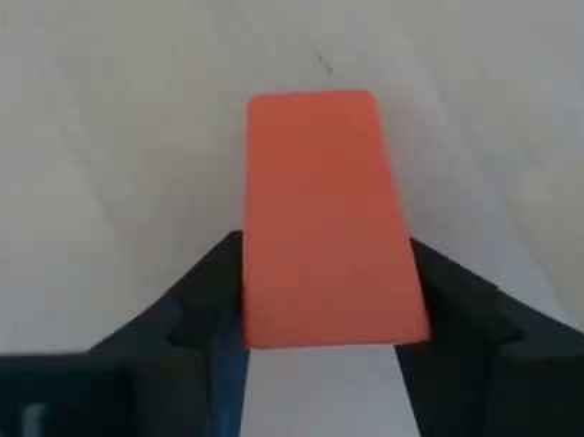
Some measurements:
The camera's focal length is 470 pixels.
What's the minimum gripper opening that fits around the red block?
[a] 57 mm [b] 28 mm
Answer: [b]
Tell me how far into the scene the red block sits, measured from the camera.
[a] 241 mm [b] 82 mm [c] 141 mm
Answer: [b]
